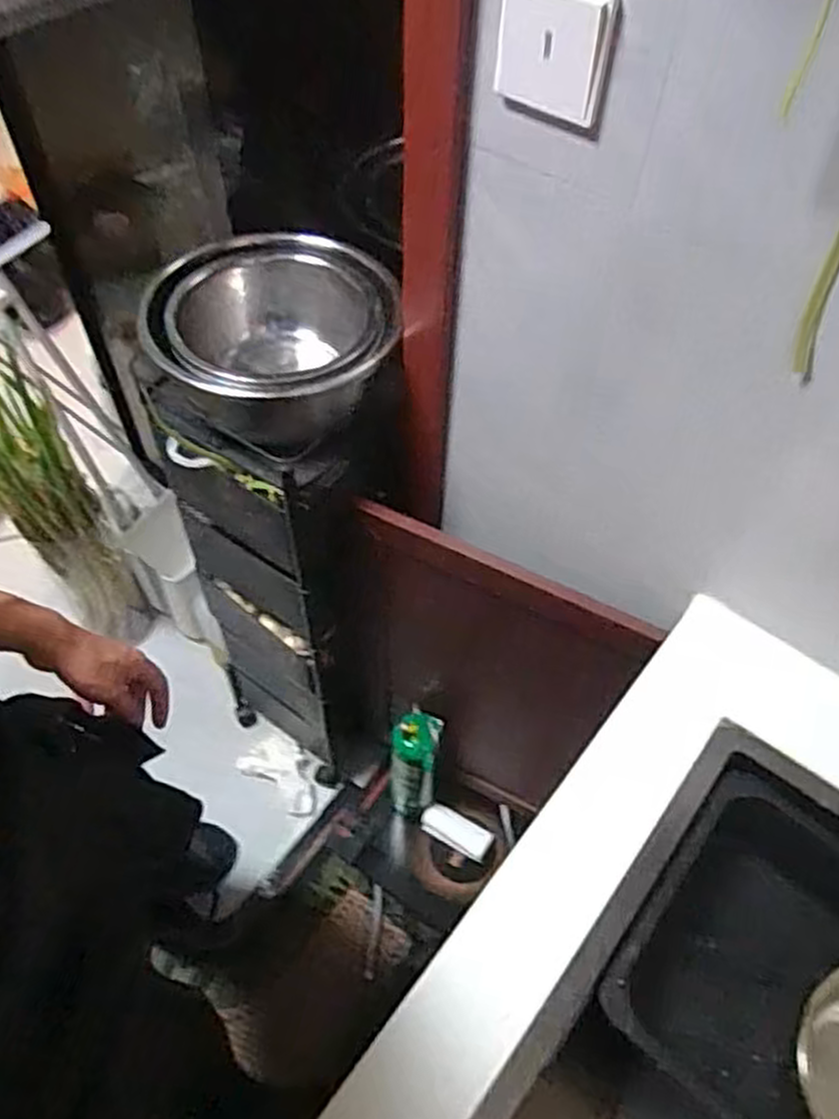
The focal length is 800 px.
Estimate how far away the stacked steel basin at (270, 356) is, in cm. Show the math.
Edge pixels: (138, 338), (401, 338)
True size ~ 30.2 cm
Apparent size = 401 - 138 = 263 px
Distance = focal length * true size / apparent size = 800 * 30.2 / 263 = 91.9 cm
